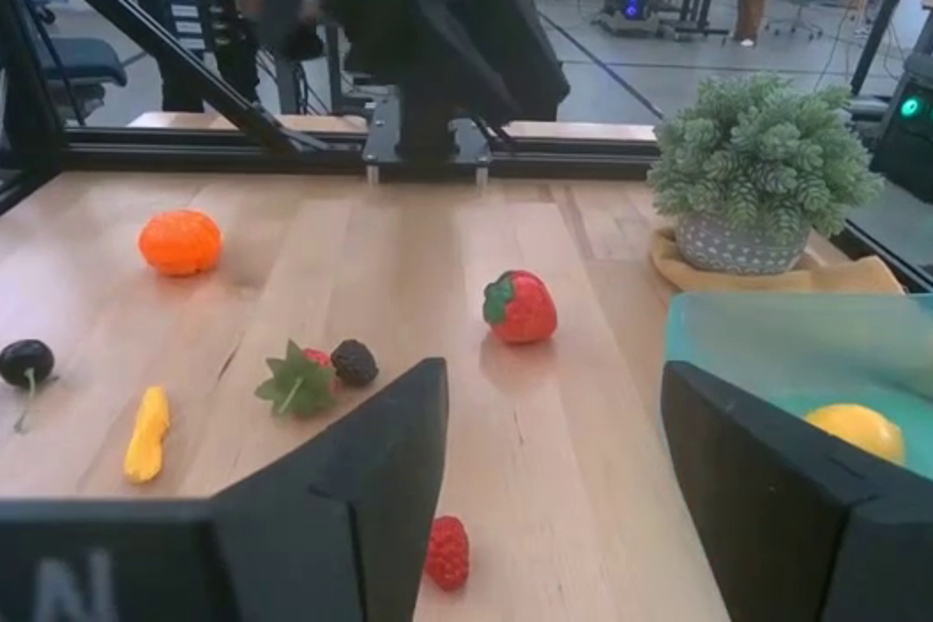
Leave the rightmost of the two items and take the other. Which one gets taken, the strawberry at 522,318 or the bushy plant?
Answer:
The strawberry
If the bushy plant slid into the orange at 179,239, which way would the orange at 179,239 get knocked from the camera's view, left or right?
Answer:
Left
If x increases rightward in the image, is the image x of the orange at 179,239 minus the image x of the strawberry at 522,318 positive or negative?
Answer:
Negative
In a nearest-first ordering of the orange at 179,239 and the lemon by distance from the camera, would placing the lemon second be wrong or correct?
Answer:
Wrong
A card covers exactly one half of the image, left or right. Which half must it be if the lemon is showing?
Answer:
Left
